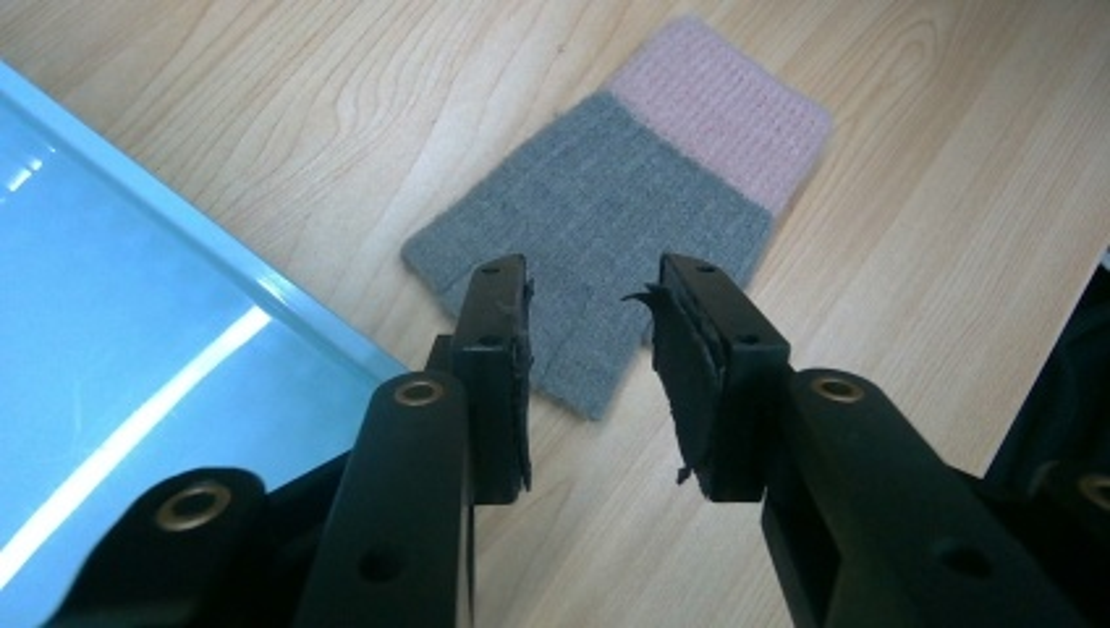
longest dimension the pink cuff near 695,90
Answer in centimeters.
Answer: approx. 8.1 centimetres
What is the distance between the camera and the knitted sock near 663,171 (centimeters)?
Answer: approx. 21.5 centimetres
